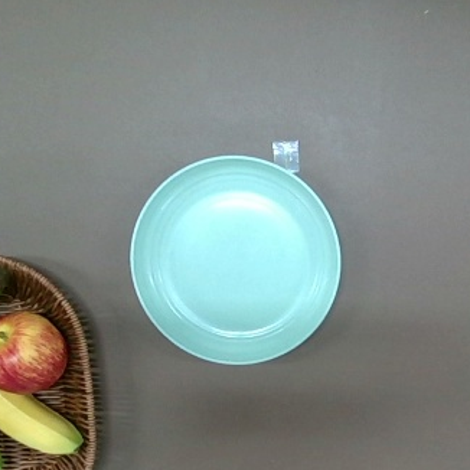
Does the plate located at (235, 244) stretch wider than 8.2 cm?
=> yes
